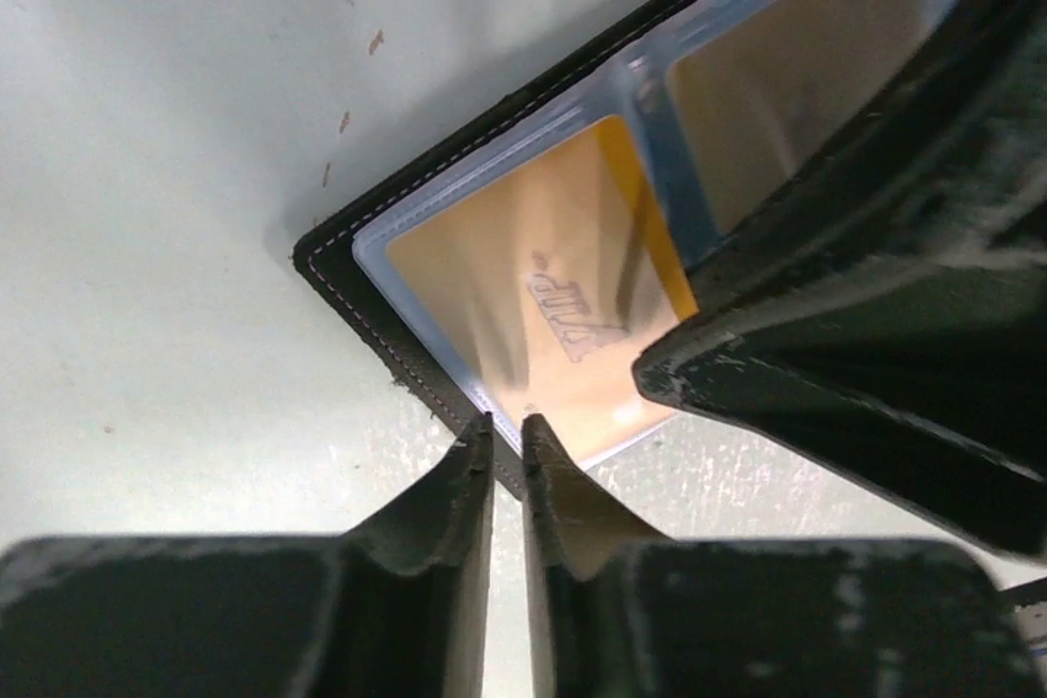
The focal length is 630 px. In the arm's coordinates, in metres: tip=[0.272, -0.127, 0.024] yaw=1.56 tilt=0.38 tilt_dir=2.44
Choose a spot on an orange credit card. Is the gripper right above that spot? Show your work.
Orange credit card: pixel (547, 313)
Spot straight below the gripper: (497, 406)
Offset right in the image ≈ 0.012 m
Offset up in the image ≈ 0.026 m
Image right, in the arm's axes = (cos(yaw), sin(yaw)) = (cos(1.56), sin(1.56)) = (0.011, 1.000)
Image up, in the arm's axes = (-sin(yaw), cos(yaw)) = (-1.000, 0.011)
Move = offset right * image right + offset up * image up = 0.012 * (0.011, 1.000) + 0.026 * (-1.000, 0.011) = (-0.026, 0.012) m
New position = tip + move = (0.272, -0.127) + (-0.026, 0.012) = (0.246, -0.115) m
Distance to move = sqrt((-0.026)^2 + 0.012^2) = 0.029 m
Lined up (within 0.02 m)? 0.029 >= 0.02, so no
